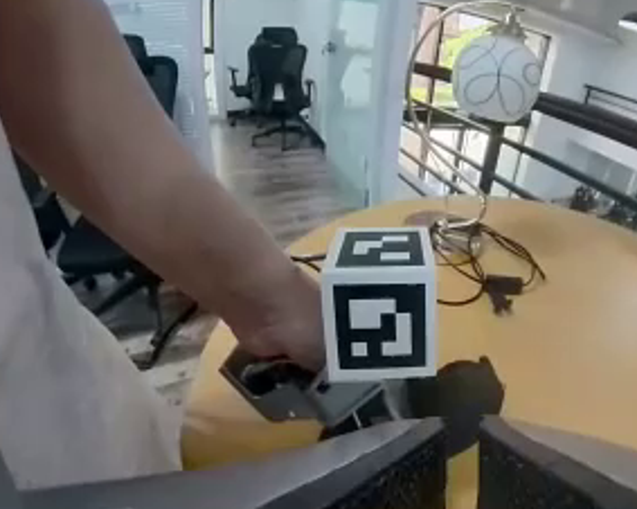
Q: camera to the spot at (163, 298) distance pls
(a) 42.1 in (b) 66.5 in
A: (b) 66.5 in
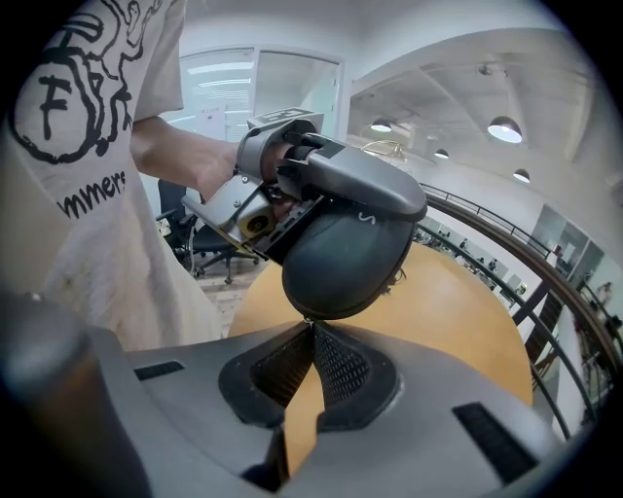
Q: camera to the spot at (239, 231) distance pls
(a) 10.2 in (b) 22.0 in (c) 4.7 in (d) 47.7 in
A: (c) 4.7 in
